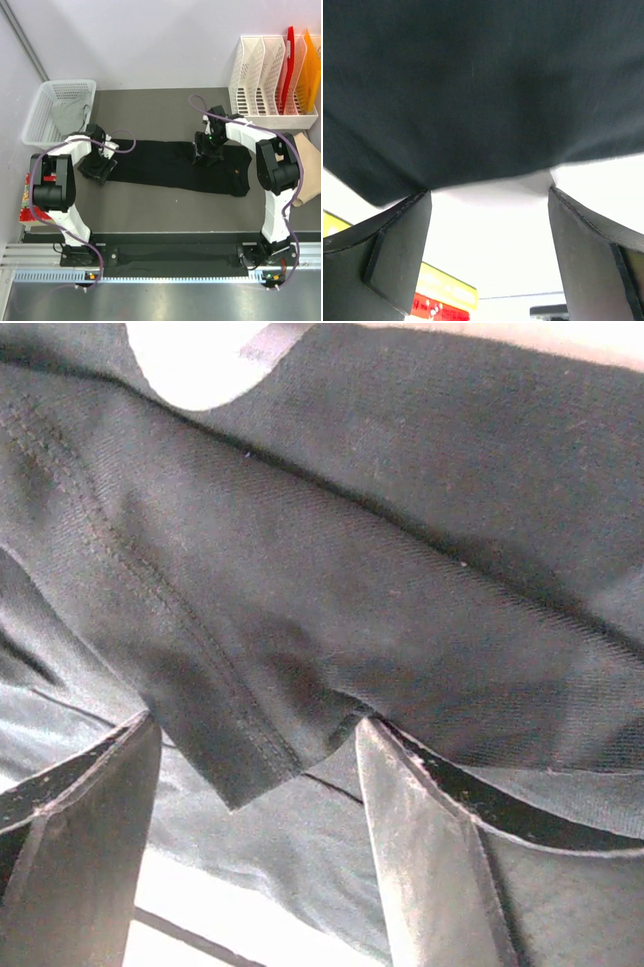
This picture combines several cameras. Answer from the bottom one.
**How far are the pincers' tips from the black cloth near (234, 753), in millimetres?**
~11 mm

